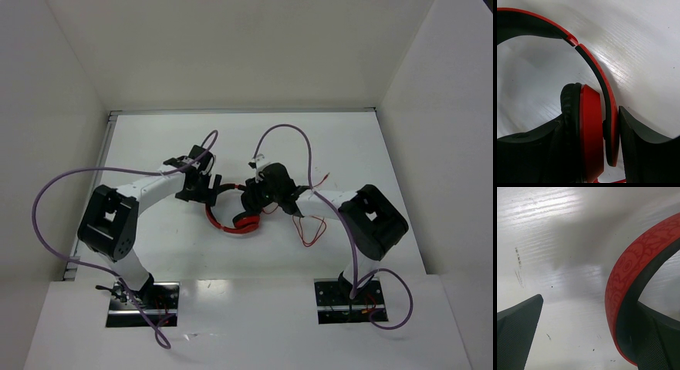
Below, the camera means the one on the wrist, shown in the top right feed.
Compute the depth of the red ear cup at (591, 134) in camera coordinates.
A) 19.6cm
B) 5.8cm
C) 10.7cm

C

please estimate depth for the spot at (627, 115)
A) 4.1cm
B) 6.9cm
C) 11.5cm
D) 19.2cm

C

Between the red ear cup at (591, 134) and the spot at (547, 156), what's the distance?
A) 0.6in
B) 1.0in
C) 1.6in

C

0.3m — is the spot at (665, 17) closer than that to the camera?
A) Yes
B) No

A

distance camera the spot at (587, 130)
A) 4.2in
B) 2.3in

A

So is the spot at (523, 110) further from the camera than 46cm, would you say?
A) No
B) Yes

A

